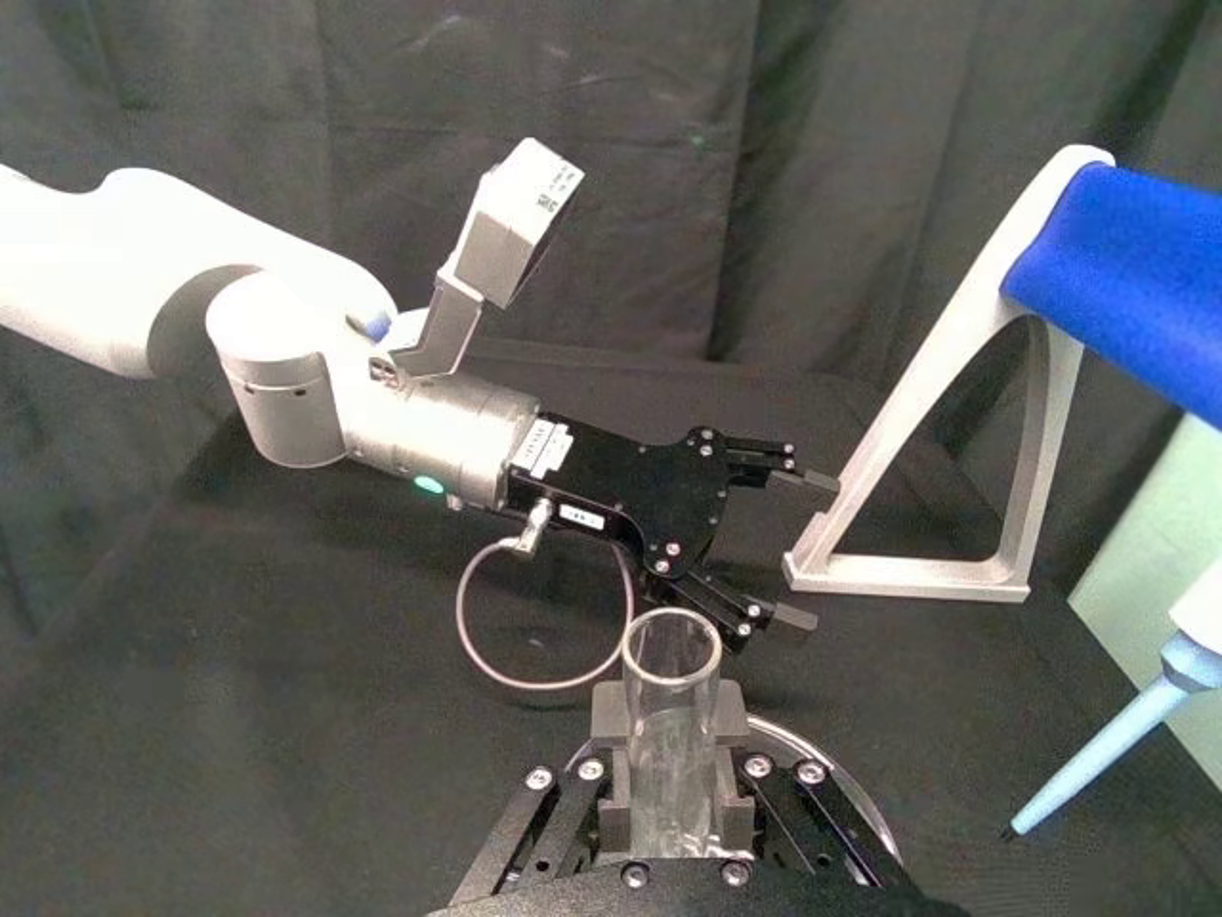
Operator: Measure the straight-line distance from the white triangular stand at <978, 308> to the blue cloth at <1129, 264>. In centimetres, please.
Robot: about 8.2 centimeters
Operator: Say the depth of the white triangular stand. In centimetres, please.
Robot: about 39.3 centimeters
